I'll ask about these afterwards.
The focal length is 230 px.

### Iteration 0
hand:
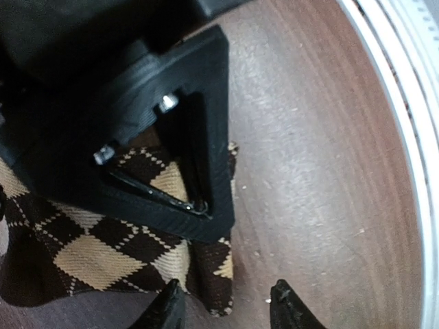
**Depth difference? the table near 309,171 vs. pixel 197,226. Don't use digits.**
three centimetres

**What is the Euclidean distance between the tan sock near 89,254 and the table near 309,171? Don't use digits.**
twelve centimetres

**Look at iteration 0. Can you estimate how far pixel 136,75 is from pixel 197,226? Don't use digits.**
six centimetres


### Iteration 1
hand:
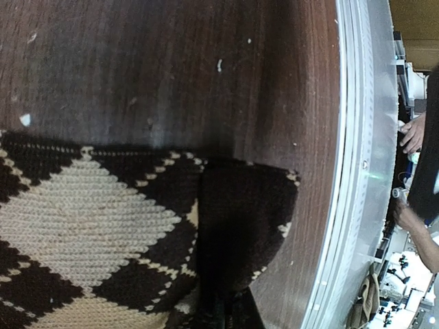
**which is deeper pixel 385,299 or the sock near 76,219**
pixel 385,299

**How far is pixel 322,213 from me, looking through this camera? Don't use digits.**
eighteen centimetres

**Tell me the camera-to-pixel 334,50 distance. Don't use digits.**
sixteen centimetres

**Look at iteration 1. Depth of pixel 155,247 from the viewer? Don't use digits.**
six centimetres

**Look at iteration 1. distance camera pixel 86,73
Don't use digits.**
five centimetres


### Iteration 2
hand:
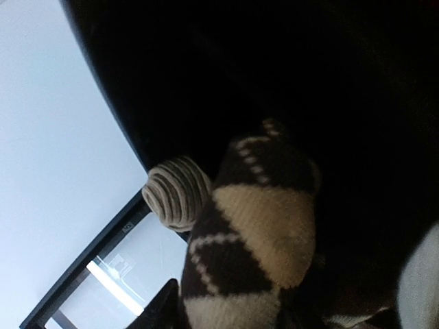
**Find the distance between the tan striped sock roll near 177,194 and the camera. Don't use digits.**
twelve centimetres


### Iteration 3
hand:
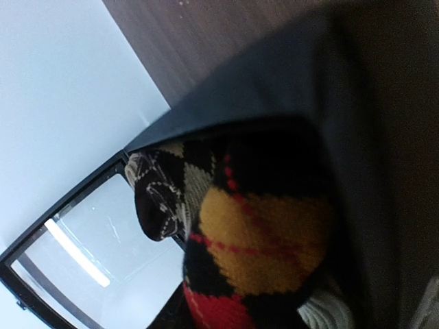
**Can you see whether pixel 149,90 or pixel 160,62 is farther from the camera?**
pixel 149,90

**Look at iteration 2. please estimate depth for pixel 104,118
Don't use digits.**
twenty-four centimetres

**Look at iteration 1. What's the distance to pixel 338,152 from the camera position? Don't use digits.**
eighteen centimetres

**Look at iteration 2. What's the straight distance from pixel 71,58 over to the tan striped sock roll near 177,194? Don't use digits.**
twenty-six centimetres

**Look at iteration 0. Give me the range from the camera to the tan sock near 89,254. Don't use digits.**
ten centimetres

